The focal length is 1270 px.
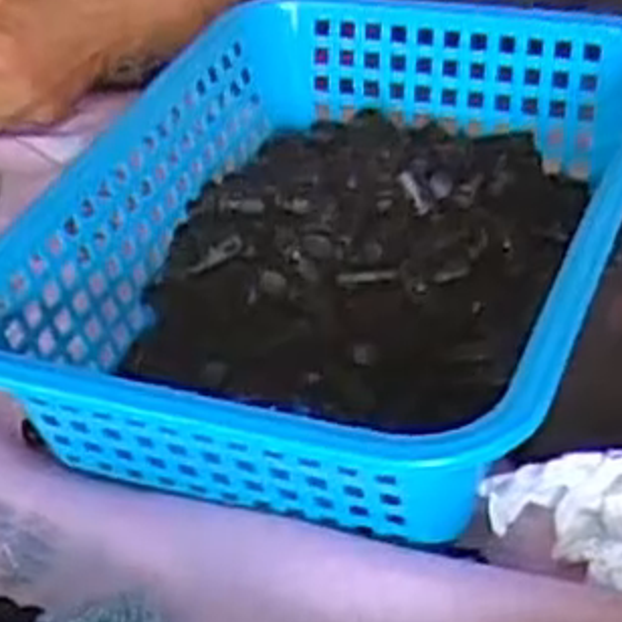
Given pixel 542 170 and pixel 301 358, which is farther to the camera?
pixel 542 170

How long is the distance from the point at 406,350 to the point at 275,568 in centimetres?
11.6

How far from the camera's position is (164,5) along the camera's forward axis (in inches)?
30.06

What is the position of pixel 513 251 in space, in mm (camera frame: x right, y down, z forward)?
(86, -25, 543)

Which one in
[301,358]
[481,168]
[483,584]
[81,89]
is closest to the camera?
[483,584]

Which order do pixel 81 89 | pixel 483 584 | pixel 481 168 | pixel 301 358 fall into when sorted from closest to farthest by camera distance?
pixel 483 584, pixel 301 358, pixel 481 168, pixel 81 89

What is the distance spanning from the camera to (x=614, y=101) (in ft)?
1.914

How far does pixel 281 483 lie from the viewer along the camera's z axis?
43.6 cm

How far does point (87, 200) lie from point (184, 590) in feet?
0.557

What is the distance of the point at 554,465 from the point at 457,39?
0.840 feet

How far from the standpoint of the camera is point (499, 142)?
61.6cm

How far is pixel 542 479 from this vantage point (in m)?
0.441

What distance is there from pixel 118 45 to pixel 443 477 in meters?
0.417

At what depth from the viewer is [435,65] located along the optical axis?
0.627m

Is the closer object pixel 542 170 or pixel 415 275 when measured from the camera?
pixel 415 275

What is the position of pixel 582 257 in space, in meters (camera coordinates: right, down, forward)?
(0.094, -0.018, 0.446)

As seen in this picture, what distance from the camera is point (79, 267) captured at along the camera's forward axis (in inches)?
20.10

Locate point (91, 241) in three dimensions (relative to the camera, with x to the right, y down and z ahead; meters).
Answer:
(-0.089, -0.028, 0.519)

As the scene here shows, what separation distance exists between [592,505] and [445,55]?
26.5cm

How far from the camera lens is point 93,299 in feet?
1.713

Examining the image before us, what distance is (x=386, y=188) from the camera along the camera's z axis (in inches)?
21.58

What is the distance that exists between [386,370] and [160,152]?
14.4cm

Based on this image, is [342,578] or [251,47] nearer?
[342,578]
